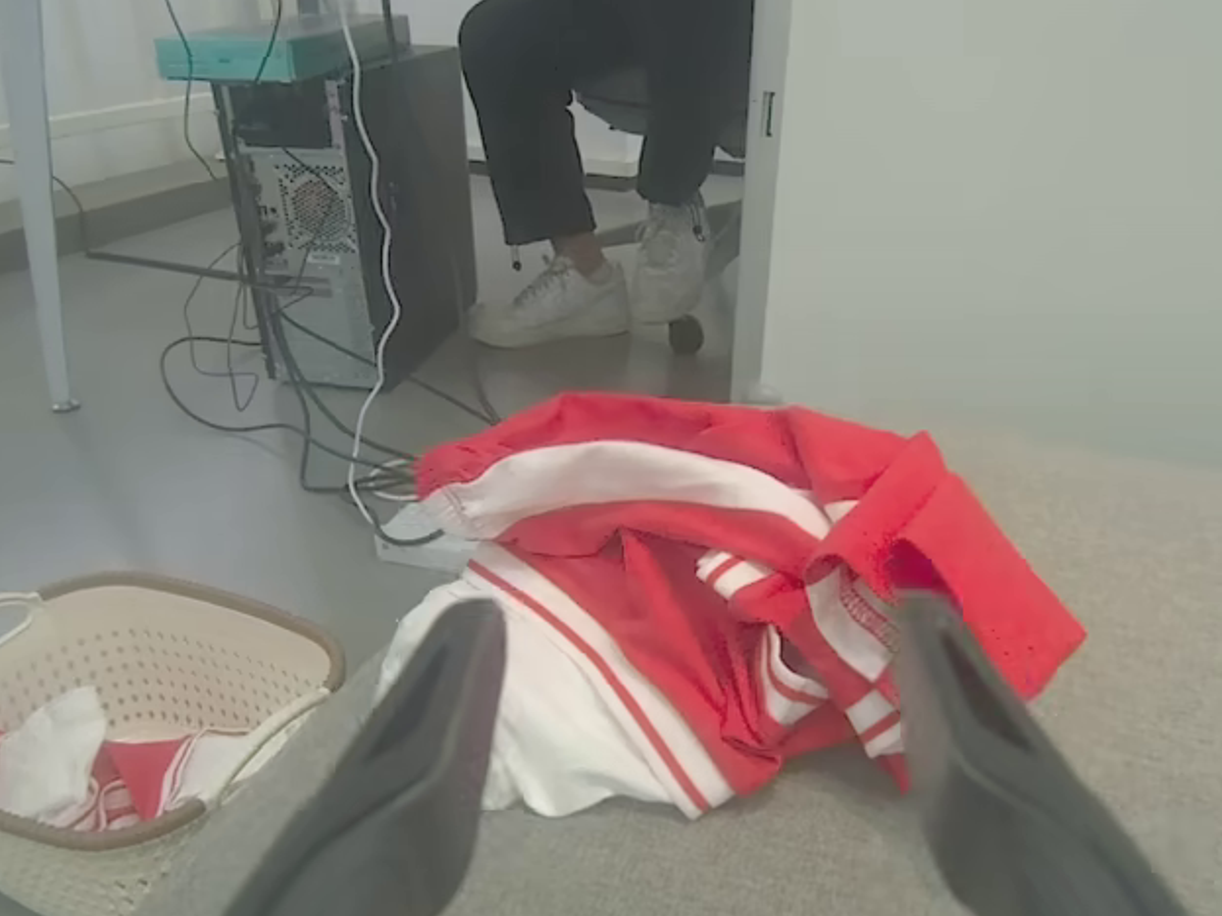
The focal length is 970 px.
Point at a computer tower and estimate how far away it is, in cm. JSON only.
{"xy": [297, 152], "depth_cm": 121.1}
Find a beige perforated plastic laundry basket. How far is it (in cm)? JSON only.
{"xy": [193, 656], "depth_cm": 82.1}
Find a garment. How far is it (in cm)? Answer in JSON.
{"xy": [707, 534], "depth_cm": 31.6}
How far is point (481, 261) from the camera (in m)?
1.806
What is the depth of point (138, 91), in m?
2.438
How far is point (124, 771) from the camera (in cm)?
76.2
